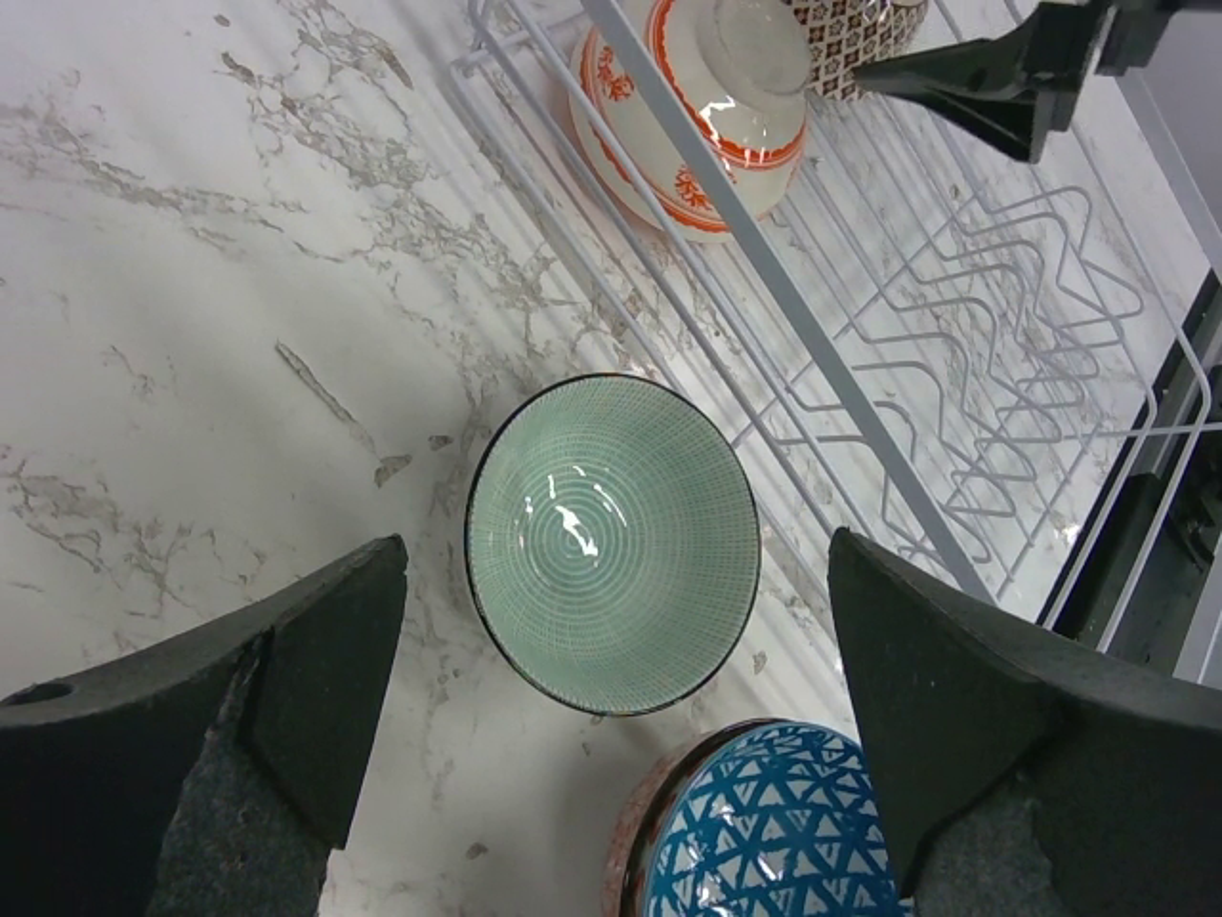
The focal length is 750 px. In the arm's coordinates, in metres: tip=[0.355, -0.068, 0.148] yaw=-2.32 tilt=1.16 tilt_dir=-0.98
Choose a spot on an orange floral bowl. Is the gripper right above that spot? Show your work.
Orange floral bowl: pixel (732, 58)
Where the gripper would land: (481, 580)
Offset right in the image ≈ 0.082 m
Offset up in the image ≈ 0.197 m
Image right, in the arm's axes = (cos(yaw), sin(yaw)) = (cos(-2.32), sin(-2.32)) = (-0.681, -0.732)
Image up, in the arm's axes = (-sin(yaw), cos(yaw)) = (0.732, -0.681)
Move = offset right × image right + offset up × image up = 0.082 × (-0.681, -0.732) + 0.197 × (0.732, -0.681) = (0.088, -0.194) m
Goal = tip + move = (0.355, -0.068) + (0.088, -0.194) = (0.443, -0.262) m
Length of the move = √(0.088² + (-0.194)²) = 0.213 m
Lined up (within 0.02 m)? 0.213 ≥ 0.02, so no
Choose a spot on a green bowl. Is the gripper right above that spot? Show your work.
Green bowl: pixel (613, 526)
Where the gripper would land: (481, 580)
Offset right in the image ≈ 0.069 m
Offset up in the image ≈ 0.026 m
Image right, in the arm's axes = (cos(yaw), sin(yaw)) = (cos(-2.32), sin(-2.32)) = (-0.681, -0.732)
Image up, in the arm's axes = (-sin(yaw), cos(yaw)) = (0.732, -0.681)
Move = offset right × image right + offset up × image up = 0.069 × (-0.681, -0.732) + 0.026 × (0.732, -0.681) = (-0.028, -0.068) m
Goal = tip + move = (0.355, -0.068) + (-0.028, -0.068) = (0.327, -0.136) m
Length of the move = √((-0.028)² + (-0.068)²) = 0.074 m
Lined up (within 0.02 m)? 0.074 ≥ 0.02, so no
